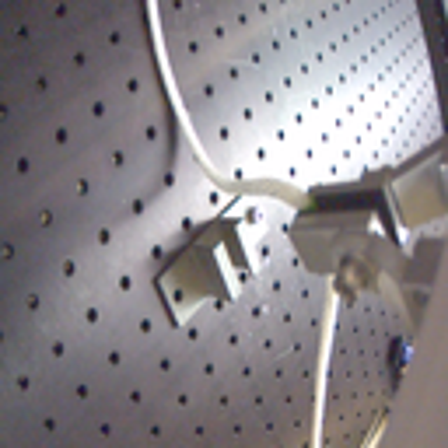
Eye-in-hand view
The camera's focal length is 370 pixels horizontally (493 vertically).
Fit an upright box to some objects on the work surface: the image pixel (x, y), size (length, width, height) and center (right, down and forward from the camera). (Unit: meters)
metal bracket: [211, 267]; [0.089, 0.036, 0.027]; [0.001, 0.018, 0.242] m

